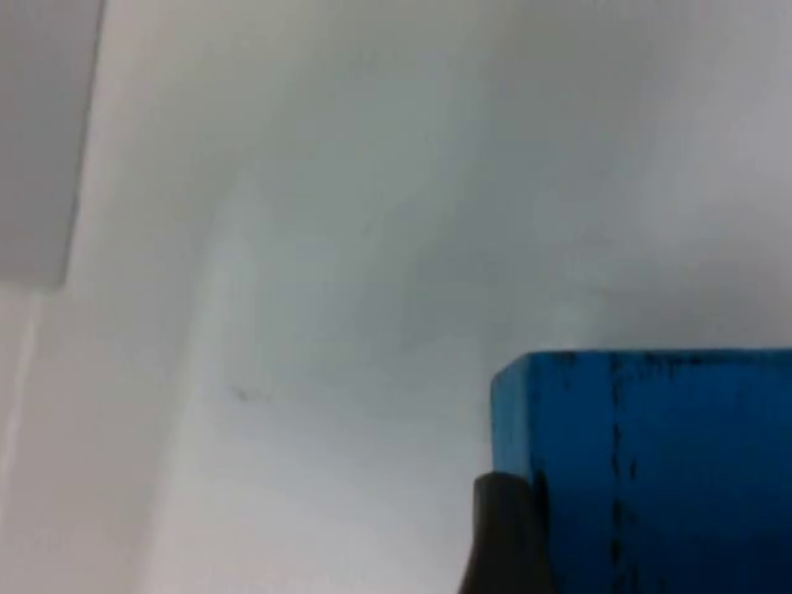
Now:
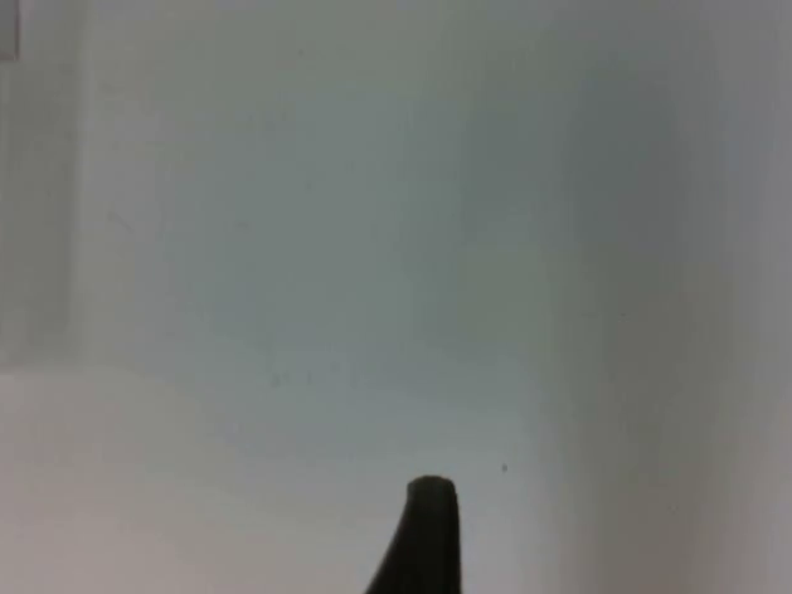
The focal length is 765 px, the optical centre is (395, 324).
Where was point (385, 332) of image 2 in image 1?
out of view
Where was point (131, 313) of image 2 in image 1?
out of view
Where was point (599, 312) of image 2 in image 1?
out of view
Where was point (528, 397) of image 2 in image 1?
out of view
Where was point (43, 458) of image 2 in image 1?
out of view
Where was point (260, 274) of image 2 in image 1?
out of view
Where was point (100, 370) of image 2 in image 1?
out of view
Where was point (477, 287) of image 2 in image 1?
out of view
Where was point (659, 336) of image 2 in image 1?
out of view
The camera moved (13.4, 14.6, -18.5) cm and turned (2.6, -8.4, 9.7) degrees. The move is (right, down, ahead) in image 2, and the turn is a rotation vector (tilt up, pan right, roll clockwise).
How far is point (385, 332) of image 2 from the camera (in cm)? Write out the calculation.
In image 1: out of view, so can't triangulate
Depth ≈ 35.3 cm
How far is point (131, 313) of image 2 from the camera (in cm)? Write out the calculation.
In image 1: out of view, so can't triangulate
Depth ≈ 37.5 cm
